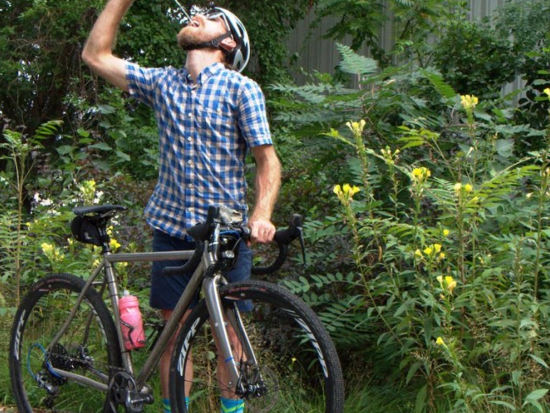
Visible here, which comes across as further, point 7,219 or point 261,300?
point 7,219

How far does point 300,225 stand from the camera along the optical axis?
3.92 meters

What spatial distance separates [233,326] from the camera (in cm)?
402

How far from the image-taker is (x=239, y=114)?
171 inches

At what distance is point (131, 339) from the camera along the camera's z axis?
15.1 ft

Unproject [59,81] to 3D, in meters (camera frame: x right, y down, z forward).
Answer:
(-3.23, -1.87, 14.34)

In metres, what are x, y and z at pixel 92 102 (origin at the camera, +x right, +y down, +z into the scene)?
(-2.41, -1.38, 12.61)

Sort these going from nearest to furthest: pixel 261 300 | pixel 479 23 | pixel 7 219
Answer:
pixel 261 300
pixel 7 219
pixel 479 23

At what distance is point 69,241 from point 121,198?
80 cm

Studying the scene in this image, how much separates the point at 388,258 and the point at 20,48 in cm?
1046

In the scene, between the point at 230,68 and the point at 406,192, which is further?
the point at 406,192

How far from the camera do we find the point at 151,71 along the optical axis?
4.64 m

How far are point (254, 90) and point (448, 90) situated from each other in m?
1.79

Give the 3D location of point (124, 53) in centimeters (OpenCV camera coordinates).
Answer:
(-210, -213, 1328)

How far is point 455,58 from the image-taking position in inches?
309

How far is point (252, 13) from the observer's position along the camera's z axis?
1429 centimetres

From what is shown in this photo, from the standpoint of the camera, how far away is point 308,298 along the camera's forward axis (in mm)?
5370

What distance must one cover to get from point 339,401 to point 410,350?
0.95 m

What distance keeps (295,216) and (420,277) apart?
901mm

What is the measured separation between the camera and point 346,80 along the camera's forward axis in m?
6.47

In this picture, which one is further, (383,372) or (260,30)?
(260,30)

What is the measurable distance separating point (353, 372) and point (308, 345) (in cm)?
32

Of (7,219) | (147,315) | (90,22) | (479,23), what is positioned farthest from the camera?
(90,22)
